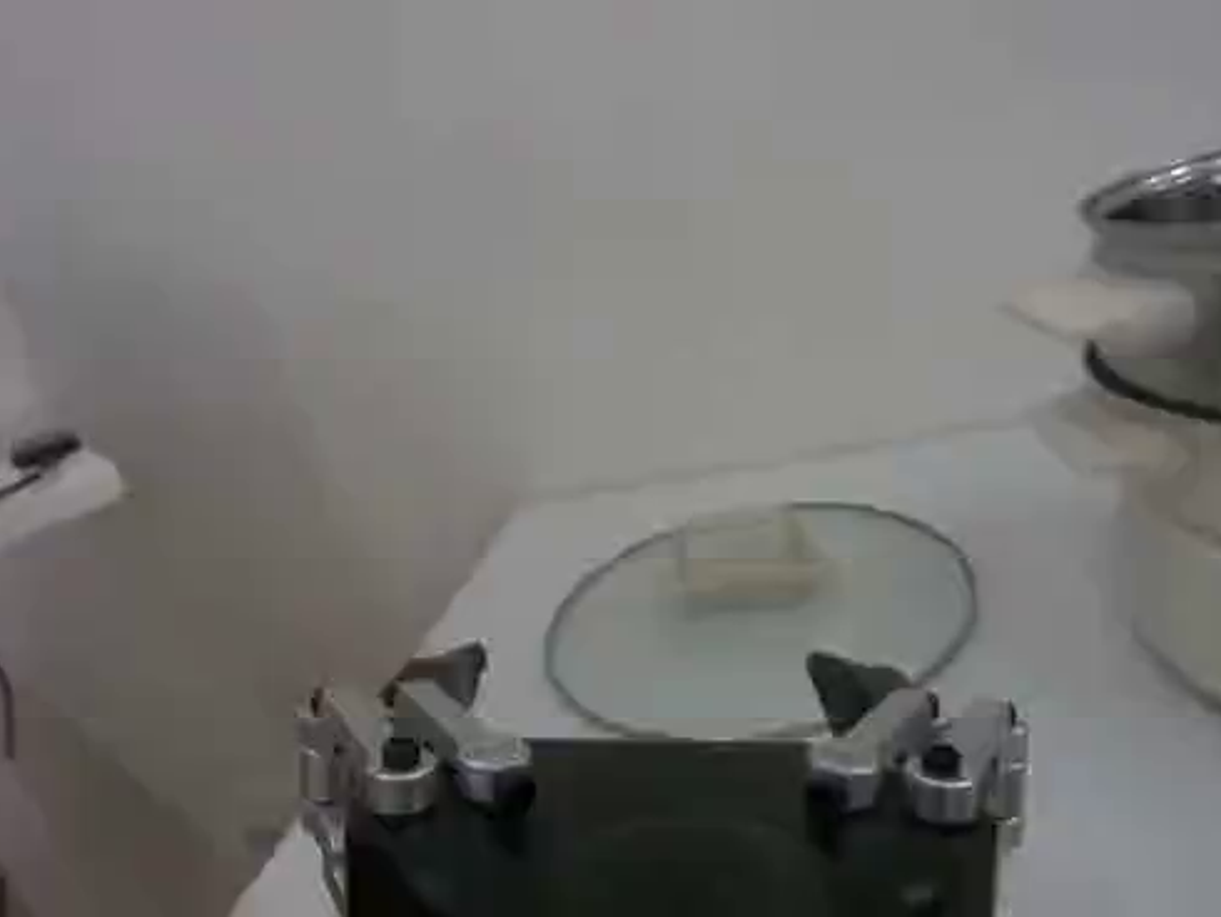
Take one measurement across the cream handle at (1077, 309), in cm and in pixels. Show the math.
True span: about 7.1 cm
Edge pixels: (1013, 301), (1191, 325)
Span in the image = sqrt((1191 - 1013)^2 + (325 - 301)^2) = 180 px
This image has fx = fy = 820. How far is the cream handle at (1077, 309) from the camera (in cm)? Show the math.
Depth = focal length * true span / span in the image = 820 * 7.1 / 180 = 32.3 cm
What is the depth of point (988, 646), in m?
0.453
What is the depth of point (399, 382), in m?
0.850
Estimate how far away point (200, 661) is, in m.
1.091
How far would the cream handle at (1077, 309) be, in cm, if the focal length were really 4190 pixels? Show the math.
Depth = focal length * true span / span in the image = 4190 * 7.1 / 180 = 165.3 cm
